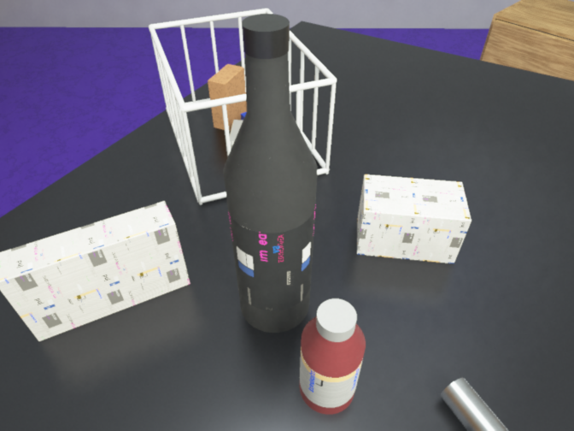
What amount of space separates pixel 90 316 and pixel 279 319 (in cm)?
20.1

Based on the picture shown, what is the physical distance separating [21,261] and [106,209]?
0.199 meters

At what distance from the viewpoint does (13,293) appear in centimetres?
39.6

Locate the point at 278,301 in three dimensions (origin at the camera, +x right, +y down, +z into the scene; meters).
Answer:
(-0.009, 0.082, 0.418)

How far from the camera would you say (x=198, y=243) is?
0.547m

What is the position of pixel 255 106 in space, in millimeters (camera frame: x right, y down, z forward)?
(-22, -75, 301)

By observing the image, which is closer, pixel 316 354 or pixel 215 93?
pixel 316 354

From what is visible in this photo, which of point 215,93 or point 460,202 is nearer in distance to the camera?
point 460,202

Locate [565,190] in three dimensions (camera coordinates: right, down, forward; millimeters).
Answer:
(389, -35, 619)

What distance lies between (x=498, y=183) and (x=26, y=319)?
0.609 meters

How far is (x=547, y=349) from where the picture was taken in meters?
0.444

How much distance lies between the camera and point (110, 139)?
7.228ft

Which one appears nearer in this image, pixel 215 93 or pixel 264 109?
pixel 264 109

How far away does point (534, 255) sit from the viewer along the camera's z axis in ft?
1.749

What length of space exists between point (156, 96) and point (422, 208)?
2.324m

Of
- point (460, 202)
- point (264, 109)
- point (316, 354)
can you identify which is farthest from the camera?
point (460, 202)

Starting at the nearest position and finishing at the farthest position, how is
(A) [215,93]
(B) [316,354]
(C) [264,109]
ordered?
(C) [264,109] → (B) [316,354] → (A) [215,93]

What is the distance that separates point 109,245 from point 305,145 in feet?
0.700

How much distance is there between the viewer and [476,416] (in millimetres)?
372

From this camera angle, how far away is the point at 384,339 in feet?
1.482

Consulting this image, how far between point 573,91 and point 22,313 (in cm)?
93.7

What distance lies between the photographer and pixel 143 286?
0.468 meters

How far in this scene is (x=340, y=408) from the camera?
1.288ft
